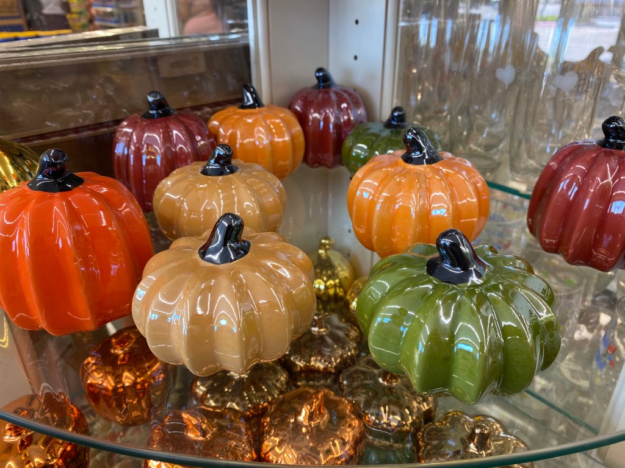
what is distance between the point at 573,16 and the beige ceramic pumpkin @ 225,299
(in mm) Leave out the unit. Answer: 382
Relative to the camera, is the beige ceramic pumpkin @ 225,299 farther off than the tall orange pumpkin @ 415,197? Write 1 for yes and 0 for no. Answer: 0
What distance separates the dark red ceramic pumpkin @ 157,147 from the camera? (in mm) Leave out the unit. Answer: 630
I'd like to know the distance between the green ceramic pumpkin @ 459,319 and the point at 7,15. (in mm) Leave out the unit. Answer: 431
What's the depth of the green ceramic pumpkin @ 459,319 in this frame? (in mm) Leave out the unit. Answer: 463
